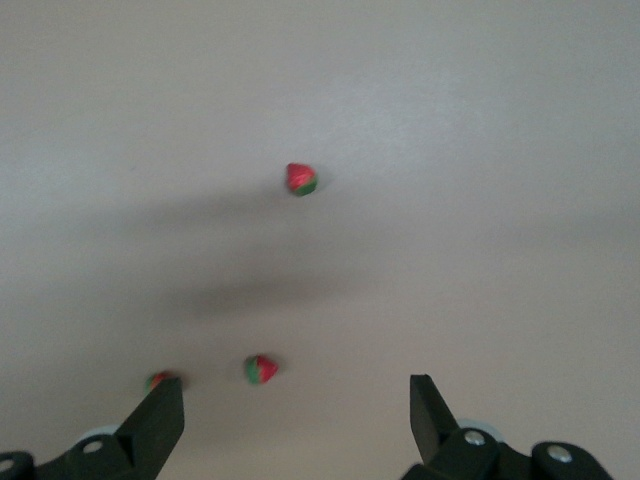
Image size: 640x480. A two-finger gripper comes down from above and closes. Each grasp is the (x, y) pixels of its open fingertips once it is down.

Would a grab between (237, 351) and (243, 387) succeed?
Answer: No

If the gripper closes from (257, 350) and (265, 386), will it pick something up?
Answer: Yes

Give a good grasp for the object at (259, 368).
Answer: [[254, 350], [266, 385]]

